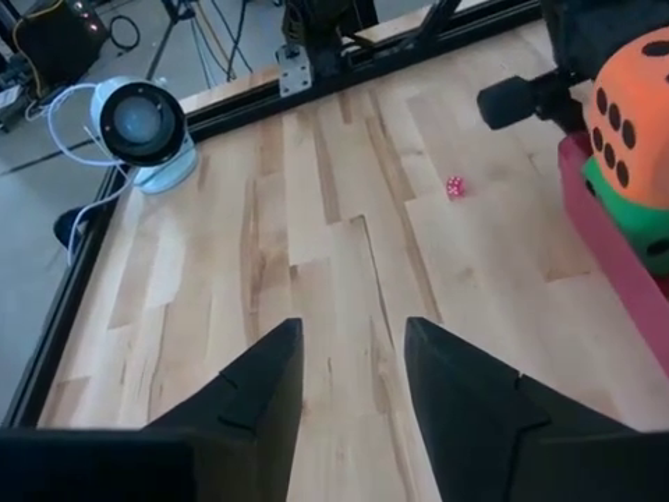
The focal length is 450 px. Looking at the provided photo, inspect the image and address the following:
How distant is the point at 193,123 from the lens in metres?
0.729

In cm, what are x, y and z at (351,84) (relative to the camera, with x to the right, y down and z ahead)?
(2.5, -24.7, 67.3)

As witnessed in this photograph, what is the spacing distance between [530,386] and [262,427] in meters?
0.042

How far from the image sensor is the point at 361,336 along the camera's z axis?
1.267 ft

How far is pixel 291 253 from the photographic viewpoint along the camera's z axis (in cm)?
48.1

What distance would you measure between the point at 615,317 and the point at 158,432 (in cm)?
37.1

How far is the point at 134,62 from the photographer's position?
3798 mm

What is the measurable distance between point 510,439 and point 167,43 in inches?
177.62

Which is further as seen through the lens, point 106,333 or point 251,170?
point 251,170

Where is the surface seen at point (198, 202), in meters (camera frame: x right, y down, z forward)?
(-0.183, -0.064, 0.600)

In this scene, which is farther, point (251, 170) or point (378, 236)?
point (251, 170)

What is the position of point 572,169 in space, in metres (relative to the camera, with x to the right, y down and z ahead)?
(0.178, -0.061, 0.344)

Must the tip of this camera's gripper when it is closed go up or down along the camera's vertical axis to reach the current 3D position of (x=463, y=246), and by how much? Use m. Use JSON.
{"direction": "up", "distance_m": 0.024}

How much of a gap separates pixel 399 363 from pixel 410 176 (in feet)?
0.741

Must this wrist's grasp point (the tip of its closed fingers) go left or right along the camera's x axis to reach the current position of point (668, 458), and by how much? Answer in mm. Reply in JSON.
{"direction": "right", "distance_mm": 22}

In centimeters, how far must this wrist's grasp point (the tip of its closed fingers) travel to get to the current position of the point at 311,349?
29.2

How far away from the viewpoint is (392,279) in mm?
417

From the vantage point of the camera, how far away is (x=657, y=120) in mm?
212

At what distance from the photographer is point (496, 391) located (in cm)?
7.0

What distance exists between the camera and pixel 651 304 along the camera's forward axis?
0.892 ft

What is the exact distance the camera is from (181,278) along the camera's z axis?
50.8cm

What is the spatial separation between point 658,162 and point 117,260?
0.559 meters

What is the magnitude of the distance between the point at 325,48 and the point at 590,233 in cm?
45.4

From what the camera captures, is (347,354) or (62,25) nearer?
(347,354)

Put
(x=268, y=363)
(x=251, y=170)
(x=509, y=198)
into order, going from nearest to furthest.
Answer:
(x=268, y=363), (x=509, y=198), (x=251, y=170)

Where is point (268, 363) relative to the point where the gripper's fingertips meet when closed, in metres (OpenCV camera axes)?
(-0.017, 0.000, -0.031)

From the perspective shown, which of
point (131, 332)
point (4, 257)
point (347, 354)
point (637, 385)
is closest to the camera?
point (637, 385)
